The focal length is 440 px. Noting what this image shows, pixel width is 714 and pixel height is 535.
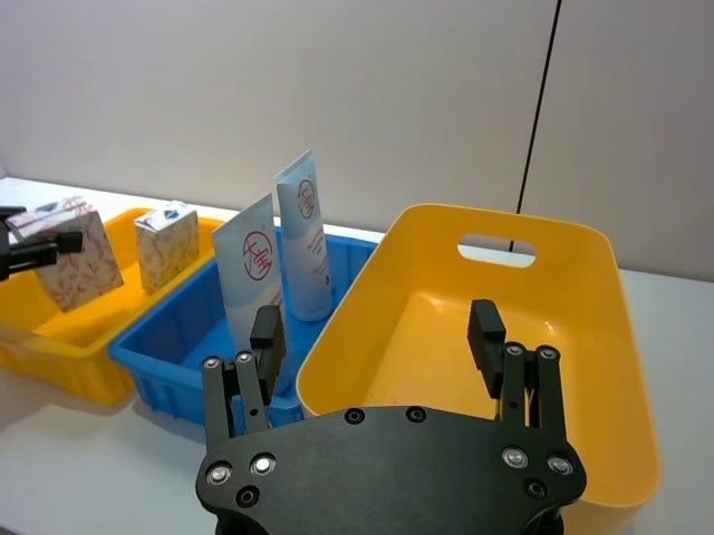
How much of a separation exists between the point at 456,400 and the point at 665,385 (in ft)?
0.660

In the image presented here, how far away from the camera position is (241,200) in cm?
71.3

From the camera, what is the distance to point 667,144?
489mm

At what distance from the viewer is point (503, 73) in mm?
504

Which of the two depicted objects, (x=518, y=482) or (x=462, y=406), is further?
(x=462, y=406)

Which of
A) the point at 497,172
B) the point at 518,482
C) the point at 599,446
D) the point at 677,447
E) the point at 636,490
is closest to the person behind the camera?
the point at 518,482

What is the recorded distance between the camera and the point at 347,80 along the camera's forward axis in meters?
0.561

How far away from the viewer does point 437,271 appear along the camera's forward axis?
48.9cm

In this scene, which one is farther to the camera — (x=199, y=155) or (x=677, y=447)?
(x=199, y=155)

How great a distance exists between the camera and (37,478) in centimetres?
32.9

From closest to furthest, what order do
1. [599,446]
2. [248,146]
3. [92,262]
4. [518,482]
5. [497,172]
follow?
1. [518,482]
2. [599,446]
3. [92,262]
4. [497,172]
5. [248,146]

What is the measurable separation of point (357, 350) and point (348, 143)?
1.117ft

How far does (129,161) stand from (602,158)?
2.353 feet

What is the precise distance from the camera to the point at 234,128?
2.124 feet

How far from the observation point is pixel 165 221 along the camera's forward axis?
46.2 cm

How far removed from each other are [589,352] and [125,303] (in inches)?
19.02

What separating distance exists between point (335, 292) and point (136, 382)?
237mm

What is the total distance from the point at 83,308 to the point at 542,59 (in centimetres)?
58.6

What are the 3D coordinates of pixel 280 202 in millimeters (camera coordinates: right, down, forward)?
(-69, -55, 384)

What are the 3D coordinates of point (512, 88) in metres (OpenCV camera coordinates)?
(0.180, -0.207, 0.509)

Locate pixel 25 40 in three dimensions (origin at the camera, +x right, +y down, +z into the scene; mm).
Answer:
(-519, -350, 676)

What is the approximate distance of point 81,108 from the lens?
0.713 meters

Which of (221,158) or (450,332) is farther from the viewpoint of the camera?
(221,158)
